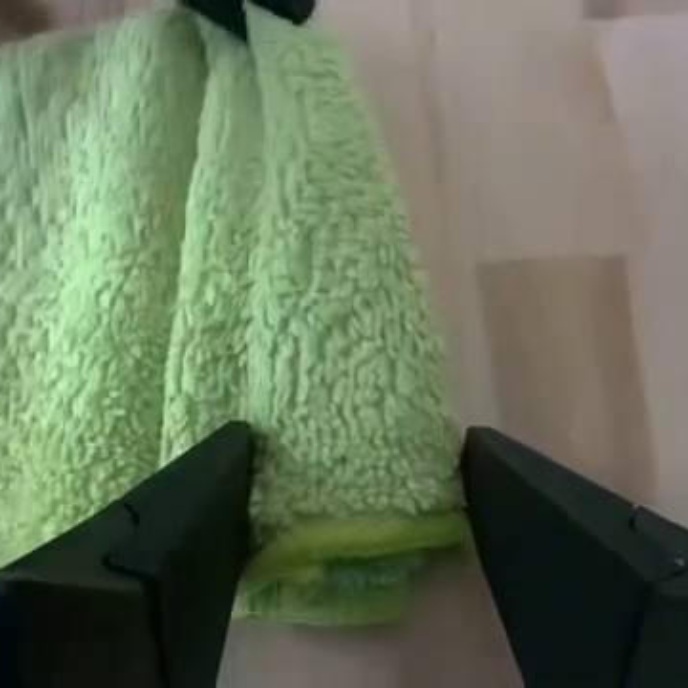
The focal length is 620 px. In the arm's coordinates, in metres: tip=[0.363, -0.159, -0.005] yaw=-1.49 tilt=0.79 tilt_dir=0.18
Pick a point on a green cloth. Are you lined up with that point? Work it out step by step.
Green cloth: at (71, 260)
Going straight down, the gripper lands at: (370, 457)
Offset right in the picture ≈ -0.063 m
Offset up in the picture ≈ 0.045 m
Picture right, in the arm's axes = (cos(yaw), sin(yaw)) = (cos(-1.49), sin(-1.49)) = (0.081, -0.997)
Picture up, in the arm's axes = (-sin(yaw), cos(yaw)) = (0.997, 0.081)
Move = offset right * picture right + offset up * picture up = -0.063 * (0.081, -0.997) + 0.045 * (0.997, 0.081) = (0.040, 0.066) m
New position = tip + move = (0.363, -0.159) + (0.040, 0.066) = (0.403, -0.093) m
Length of the move = sqrt(0.040^2 + 0.066^2) = 0.077 m
Lined up (within 0.02 m)? 0.077 >= 0.02, so no
